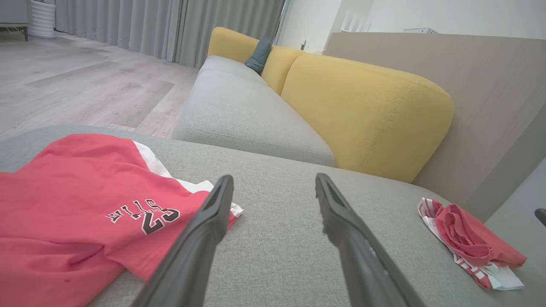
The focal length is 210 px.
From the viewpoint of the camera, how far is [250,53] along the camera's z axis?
8.436ft

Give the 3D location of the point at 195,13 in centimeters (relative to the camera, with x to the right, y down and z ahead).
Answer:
(-114.5, -221.4, 302.6)

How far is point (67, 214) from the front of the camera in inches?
6.80

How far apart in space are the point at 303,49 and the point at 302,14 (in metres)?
0.572

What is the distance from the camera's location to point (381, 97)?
0.688 meters

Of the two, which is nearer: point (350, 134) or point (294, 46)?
point (350, 134)

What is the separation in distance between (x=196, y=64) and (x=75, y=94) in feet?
7.858

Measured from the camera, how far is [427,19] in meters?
1.206

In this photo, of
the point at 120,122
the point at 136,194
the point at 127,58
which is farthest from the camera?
the point at 127,58

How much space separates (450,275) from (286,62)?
1.695m

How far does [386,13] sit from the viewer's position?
1.536 m

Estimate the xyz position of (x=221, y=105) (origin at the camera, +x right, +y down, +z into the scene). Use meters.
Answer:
(-0.185, -0.205, 0.747)

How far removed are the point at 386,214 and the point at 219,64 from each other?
1.825m

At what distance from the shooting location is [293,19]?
105.58 inches

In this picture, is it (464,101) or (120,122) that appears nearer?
(464,101)

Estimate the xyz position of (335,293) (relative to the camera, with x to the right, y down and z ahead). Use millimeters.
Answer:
(69, 146, 227)

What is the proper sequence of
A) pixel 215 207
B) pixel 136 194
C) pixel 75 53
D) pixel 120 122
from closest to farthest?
1. pixel 215 207
2. pixel 136 194
3. pixel 120 122
4. pixel 75 53

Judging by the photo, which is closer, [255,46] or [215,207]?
[215,207]

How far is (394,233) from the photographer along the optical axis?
350 millimetres

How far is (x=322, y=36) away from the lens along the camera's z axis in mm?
1851

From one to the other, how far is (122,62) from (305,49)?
200.5 centimetres

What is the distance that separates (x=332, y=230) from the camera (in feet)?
0.270

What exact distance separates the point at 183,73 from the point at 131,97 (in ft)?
4.624
